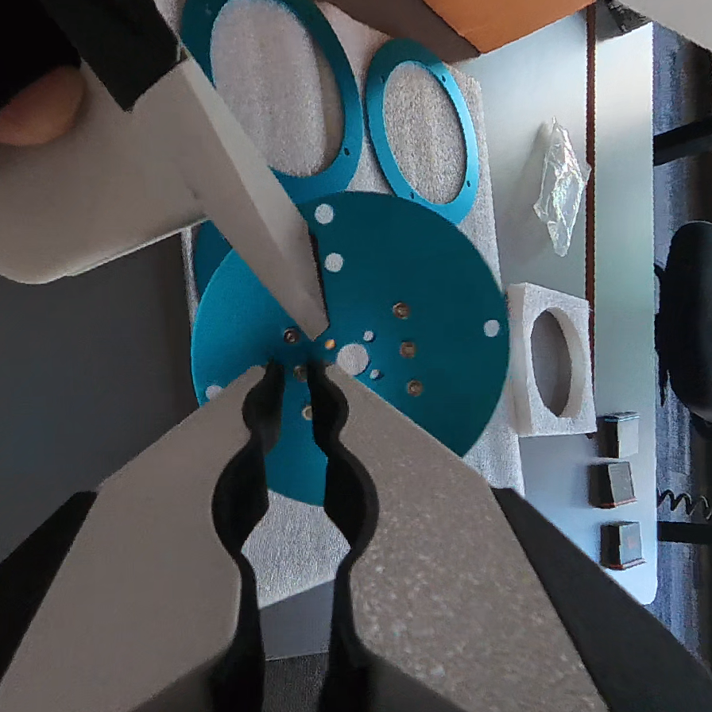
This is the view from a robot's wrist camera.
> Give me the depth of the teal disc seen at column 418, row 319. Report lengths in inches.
approx. 6.3 inches
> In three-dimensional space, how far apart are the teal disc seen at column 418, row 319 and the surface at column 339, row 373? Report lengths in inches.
approx. 1.6 inches
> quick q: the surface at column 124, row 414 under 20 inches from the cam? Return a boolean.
true
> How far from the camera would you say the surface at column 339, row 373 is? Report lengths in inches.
approx. 4.9 inches
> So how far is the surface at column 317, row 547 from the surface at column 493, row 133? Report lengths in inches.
approx. 13.7 inches
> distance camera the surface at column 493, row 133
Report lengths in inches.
approx. 20.2 inches
